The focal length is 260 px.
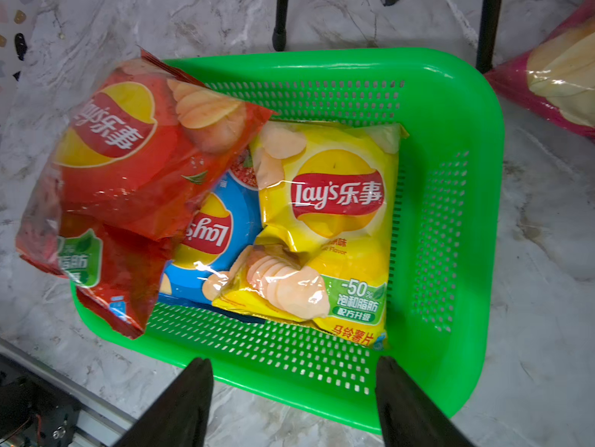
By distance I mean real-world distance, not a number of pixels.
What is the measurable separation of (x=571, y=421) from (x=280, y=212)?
0.307 metres

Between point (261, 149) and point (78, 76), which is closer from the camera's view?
point (261, 149)

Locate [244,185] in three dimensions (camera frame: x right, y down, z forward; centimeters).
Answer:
(-5.4, -3.6, 26.0)

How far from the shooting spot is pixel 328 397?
193 mm

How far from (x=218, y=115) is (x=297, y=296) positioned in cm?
14.4

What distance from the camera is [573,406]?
8.95 inches

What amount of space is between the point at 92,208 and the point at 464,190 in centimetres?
26.3

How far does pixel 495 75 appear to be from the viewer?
24.1 cm

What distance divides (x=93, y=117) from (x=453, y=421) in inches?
15.58

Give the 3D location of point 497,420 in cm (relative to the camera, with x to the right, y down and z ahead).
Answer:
(18.6, 17.0, 23.9)

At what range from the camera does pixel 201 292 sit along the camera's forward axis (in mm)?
259

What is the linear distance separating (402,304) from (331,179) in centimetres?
14.2

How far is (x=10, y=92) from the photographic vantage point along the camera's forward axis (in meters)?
0.517

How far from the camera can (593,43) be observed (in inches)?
7.75

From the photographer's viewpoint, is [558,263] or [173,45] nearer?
[558,263]

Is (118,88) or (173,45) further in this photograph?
(173,45)

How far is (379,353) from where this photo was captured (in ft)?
0.766

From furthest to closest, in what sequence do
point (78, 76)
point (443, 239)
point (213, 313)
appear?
point (78, 76)
point (213, 313)
point (443, 239)

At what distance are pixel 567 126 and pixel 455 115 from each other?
0.384 feet

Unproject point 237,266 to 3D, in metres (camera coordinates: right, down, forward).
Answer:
(-0.060, 0.040, 0.256)

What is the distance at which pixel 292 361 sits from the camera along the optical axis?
0.734 ft

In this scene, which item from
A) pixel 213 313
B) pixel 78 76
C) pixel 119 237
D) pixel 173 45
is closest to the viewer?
pixel 119 237

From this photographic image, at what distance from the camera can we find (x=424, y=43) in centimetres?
29.5
